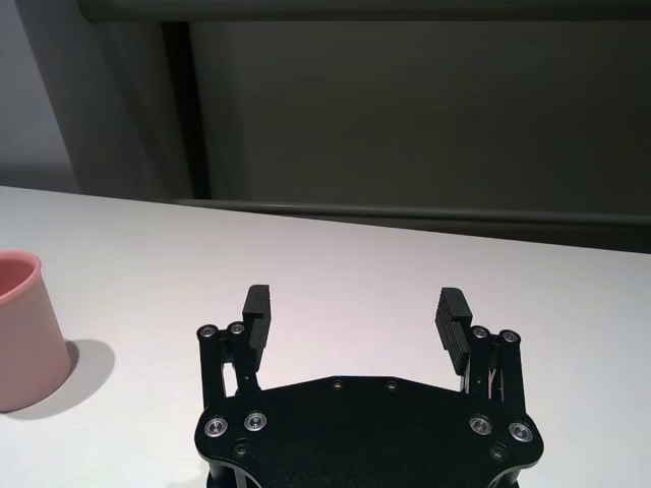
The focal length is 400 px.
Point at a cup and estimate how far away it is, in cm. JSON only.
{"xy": [24, 340], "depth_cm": 23.3}
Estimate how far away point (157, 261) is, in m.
0.40
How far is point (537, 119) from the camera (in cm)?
83.4
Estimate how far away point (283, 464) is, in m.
0.10
